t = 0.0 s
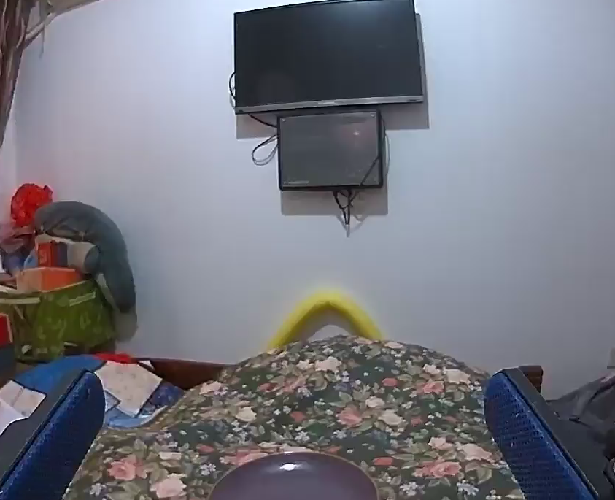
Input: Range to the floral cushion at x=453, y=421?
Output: About 0.67 meters
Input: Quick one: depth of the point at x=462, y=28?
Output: About 1.53 meters
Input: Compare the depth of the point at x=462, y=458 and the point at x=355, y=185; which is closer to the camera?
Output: The point at x=462, y=458
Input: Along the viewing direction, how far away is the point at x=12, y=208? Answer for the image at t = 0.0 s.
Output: About 1.95 meters
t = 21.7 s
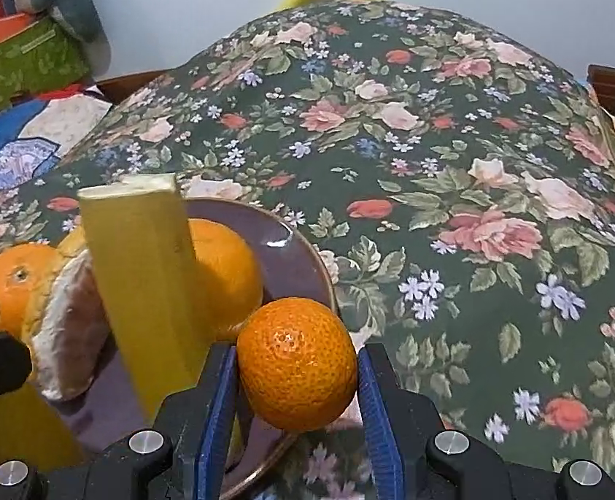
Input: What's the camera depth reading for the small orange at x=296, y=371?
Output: About 0.11 meters
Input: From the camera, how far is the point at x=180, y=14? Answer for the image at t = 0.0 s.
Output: About 1.76 meters
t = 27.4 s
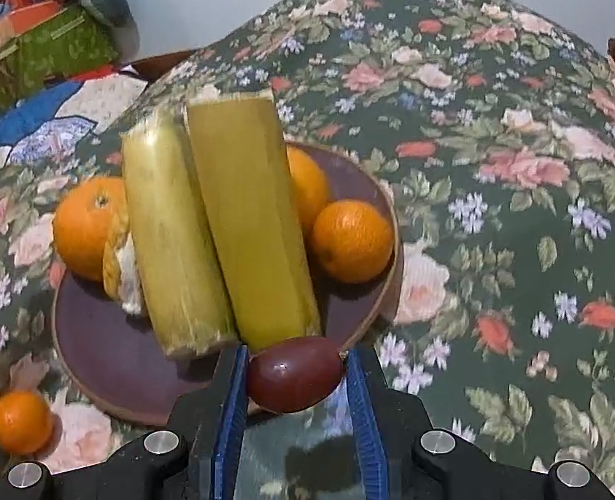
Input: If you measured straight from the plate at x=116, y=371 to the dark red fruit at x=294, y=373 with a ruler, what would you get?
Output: About 0.13 meters
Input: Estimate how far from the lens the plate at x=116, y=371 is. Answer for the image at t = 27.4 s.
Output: About 0.20 meters
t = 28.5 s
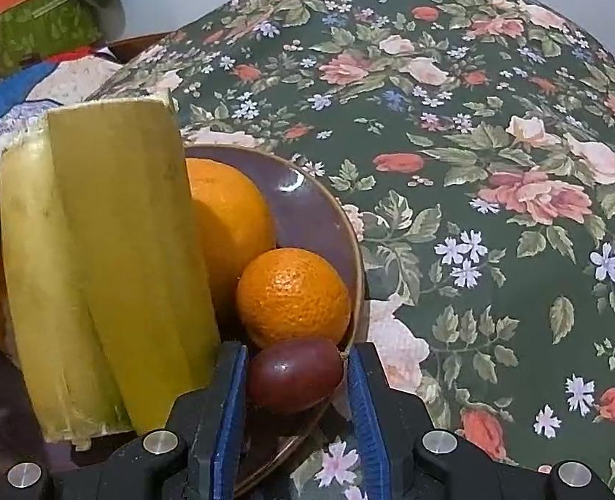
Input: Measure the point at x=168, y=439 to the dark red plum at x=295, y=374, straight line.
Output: About 0.04 meters
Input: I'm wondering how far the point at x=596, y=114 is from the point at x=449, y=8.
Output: About 0.21 meters
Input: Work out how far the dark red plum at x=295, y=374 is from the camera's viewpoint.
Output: About 0.11 meters
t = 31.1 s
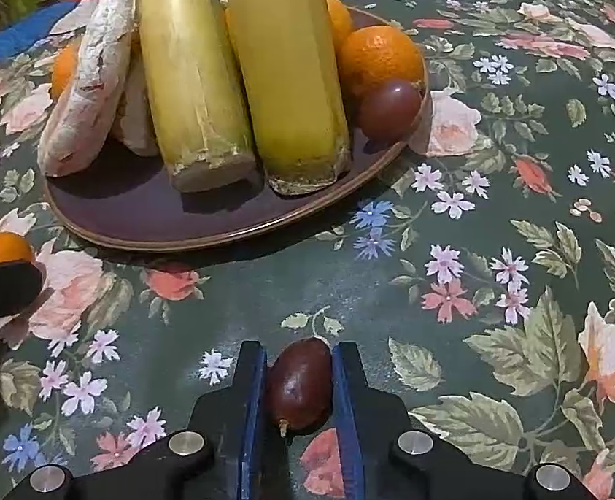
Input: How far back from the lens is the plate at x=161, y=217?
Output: About 0.17 meters
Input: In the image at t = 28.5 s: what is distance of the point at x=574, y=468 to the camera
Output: About 0.06 meters
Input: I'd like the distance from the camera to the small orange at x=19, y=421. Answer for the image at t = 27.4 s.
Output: About 0.16 meters
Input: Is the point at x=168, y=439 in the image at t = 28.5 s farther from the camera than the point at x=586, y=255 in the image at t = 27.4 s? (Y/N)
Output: N
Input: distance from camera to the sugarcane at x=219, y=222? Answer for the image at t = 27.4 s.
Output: About 0.17 meters
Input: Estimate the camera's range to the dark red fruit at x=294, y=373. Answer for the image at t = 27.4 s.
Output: About 0.11 meters
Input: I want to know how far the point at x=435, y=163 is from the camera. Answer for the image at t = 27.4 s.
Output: About 0.28 meters
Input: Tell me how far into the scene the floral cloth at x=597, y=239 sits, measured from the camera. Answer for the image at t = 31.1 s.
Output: About 0.15 meters
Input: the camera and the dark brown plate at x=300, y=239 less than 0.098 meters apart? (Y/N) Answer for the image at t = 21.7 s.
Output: N
